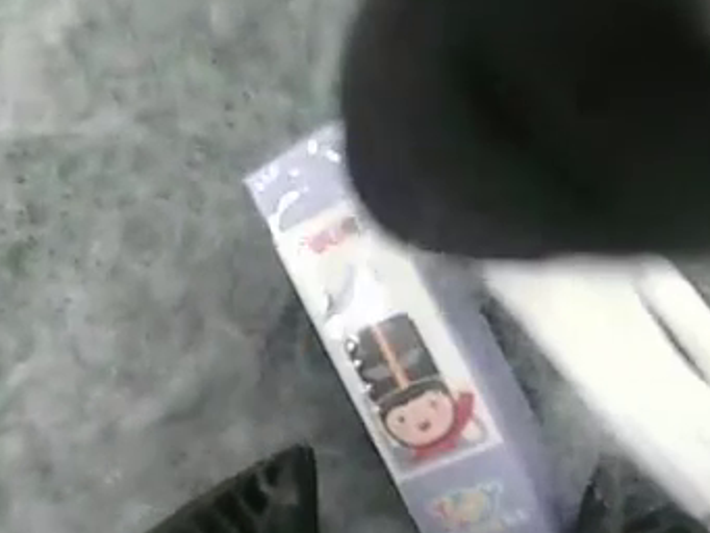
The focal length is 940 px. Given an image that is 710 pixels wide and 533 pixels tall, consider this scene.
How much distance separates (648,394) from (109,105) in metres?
0.081

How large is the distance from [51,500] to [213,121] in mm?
56

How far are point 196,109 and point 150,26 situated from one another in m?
0.013

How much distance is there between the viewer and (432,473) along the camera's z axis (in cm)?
11.7

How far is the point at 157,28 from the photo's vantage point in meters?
0.128

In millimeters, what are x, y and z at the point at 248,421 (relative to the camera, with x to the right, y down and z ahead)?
(-15, 21, 129)

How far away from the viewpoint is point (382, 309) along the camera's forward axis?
0.117 metres

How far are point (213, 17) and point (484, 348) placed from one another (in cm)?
5.7

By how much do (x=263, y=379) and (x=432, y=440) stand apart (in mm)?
26

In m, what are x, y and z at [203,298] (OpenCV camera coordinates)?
(-0.021, 0.004, 0.129)

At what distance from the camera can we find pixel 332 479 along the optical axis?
129 millimetres

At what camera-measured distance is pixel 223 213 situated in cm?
12.8

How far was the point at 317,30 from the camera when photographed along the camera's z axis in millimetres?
127

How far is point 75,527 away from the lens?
13.0cm

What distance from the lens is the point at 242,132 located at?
128 mm

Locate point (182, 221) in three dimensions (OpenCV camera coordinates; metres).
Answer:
(-0.023, -0.006, 0.128)

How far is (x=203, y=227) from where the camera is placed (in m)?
0.128
